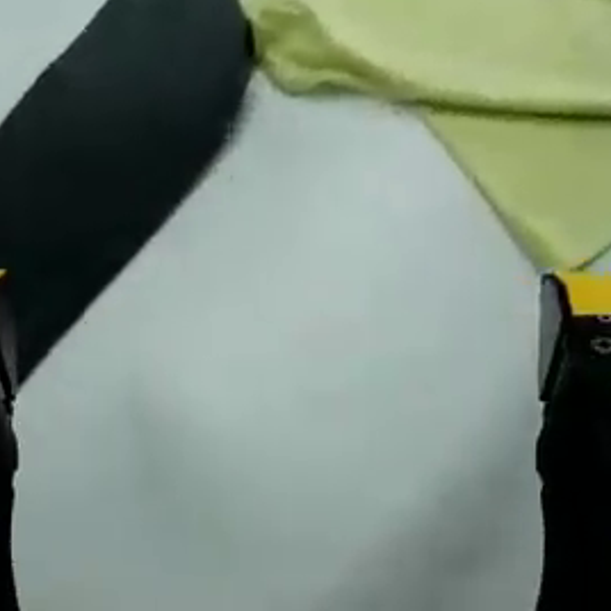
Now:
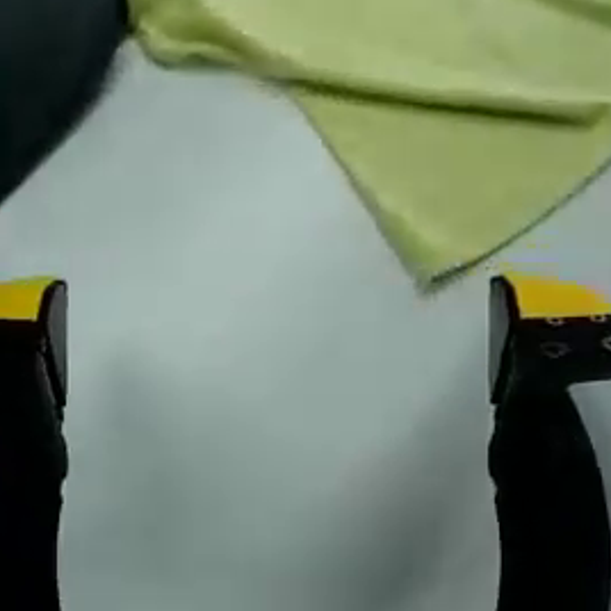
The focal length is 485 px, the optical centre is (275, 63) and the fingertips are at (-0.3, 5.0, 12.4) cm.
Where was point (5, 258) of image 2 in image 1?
[150, 293]
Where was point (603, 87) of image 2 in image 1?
out of view
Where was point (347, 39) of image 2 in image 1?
[461, 57]
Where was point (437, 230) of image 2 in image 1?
[558, 234]
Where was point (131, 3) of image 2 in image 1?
[256, 36]
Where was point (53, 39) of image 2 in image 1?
[181, 75]
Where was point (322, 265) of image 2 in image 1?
[460, 275]
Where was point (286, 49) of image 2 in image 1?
[408, 72]
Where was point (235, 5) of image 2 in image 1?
[355, 33]
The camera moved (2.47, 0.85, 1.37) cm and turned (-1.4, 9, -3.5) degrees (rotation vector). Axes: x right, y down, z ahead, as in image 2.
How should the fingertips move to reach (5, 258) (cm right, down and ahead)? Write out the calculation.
Match in image 1: (150, 293)
Lens distortion: too large to triangulate
Depth by eye ≈ 15.8 cm
Right of the camera ≈ -10.6 cm
Down from the camera ≈ 7.7 cm
Offset = (right, down, depth) - fingertips = (-10.6, 7.7, 15.8) - (-0.3, 5.0, 12.4) = (-10.3, 2.7, 3.4) cm
Between the fingers? no
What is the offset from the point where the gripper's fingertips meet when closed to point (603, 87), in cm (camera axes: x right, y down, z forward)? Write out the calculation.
Match in image 1: out of view, so can't triangulate
Depth by eye ≈ 25.7 cm
Right of the camera ≈ 20.8 cm
Down from the camera ≈ 1.6 cm
Offset = (right, down, depth) - fingertips = (20.8, 1.6, 25.7) - (-0.3, 5.0, 12.4) = (21.1, -3.4, 13.3) cm
Between the fingers? no
